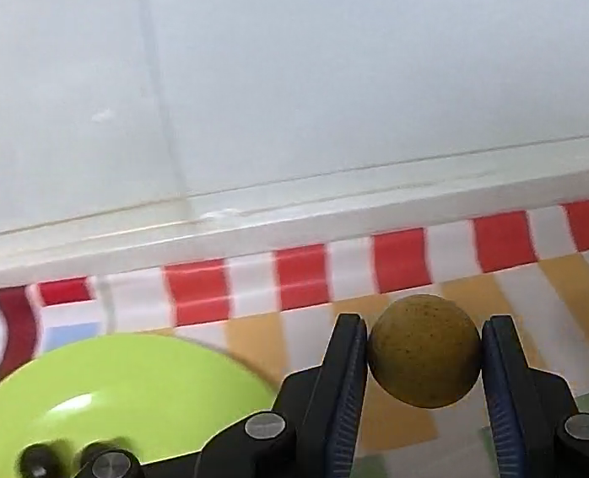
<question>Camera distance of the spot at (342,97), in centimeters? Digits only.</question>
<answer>29.5</answer>
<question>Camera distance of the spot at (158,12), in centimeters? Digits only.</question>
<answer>25.1</answer>
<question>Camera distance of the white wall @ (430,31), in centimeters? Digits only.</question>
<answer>27.3</answer>
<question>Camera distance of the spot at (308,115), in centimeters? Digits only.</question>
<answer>30.0</answer>
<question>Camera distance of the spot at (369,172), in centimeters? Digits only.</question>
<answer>32.8</answer>
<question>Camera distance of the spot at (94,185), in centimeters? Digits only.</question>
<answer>31.2</answer>
